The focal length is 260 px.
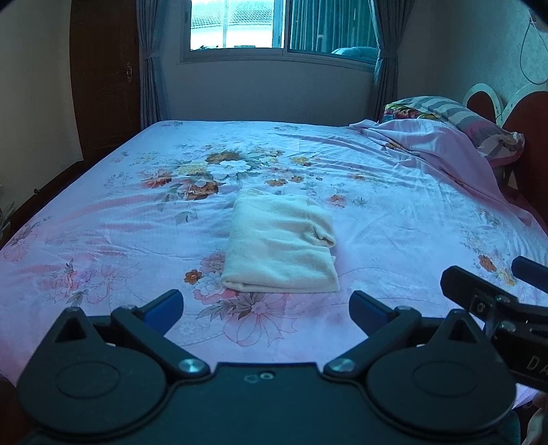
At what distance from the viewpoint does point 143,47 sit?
1.482 meters

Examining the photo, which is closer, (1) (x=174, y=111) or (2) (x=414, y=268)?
(2) (x=414, y=268)

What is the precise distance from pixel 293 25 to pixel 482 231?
213.9 cm

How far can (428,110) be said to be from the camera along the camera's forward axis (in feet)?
3.184

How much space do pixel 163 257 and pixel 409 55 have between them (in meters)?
2.334

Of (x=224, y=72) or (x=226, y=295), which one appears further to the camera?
(x=224, y=72)

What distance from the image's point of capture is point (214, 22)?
5.297 ft

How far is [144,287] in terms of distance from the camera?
38.8cm

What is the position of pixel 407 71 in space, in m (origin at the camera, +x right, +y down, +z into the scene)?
(1.189, -1.362, 1.600)

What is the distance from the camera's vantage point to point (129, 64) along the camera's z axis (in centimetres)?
164.5

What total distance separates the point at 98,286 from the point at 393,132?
4.008 feet

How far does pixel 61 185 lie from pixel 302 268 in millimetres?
2583

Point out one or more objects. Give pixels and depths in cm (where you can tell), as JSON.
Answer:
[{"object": "red headboard", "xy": [527, 116]}, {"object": "floral bedsheet", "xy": [103, 219], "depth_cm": 54.1}, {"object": "small cream garment", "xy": [281, 245], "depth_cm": 43.9}, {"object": "dark wardrobe", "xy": [103, 86], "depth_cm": 174.5}, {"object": "rumpled pink cover", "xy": [445, 151], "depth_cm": 80.0}]

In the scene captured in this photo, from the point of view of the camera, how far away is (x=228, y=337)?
1.048ft

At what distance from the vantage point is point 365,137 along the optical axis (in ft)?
3.944

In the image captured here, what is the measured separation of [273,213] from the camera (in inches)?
20.22

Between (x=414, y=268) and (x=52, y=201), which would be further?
(x=52, y=201)

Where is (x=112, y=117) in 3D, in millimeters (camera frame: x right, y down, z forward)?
(-1484, -1092, 1925)
